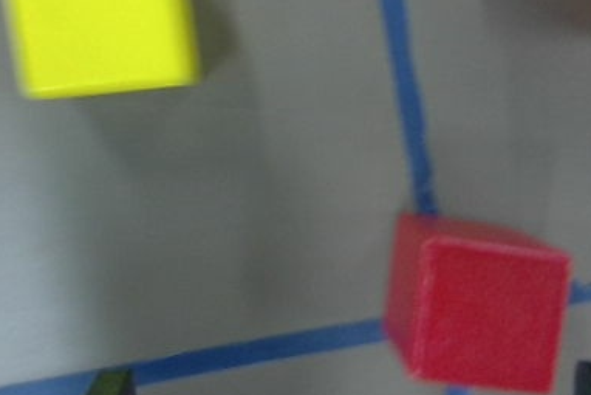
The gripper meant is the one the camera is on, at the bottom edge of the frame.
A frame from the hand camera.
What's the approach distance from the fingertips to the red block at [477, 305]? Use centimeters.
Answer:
Roughly 7.2 cm.
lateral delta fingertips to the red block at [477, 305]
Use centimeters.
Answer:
Right: 4.6 cm.
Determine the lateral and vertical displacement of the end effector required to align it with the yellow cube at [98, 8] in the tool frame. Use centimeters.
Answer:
Left: 7.2 cm, then up: 8.5 cm.
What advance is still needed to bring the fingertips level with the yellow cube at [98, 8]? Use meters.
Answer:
Roughly 0.066 m.
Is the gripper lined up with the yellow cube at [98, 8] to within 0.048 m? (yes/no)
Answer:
No.
